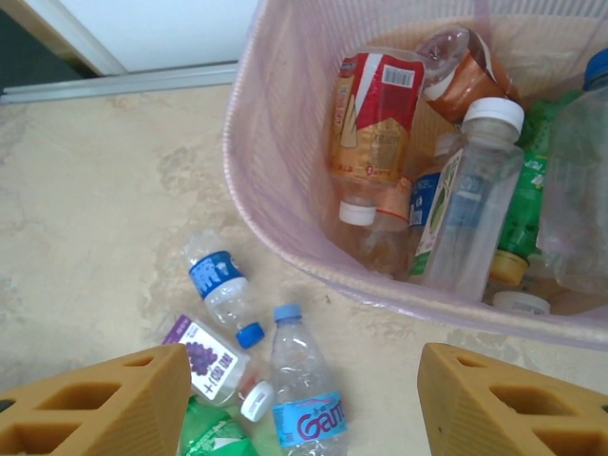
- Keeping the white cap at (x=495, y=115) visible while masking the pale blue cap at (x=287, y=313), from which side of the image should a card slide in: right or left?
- left
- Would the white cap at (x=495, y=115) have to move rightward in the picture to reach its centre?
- no
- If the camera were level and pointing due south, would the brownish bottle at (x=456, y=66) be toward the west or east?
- west
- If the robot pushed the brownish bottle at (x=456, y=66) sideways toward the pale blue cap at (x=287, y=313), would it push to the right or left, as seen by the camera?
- left
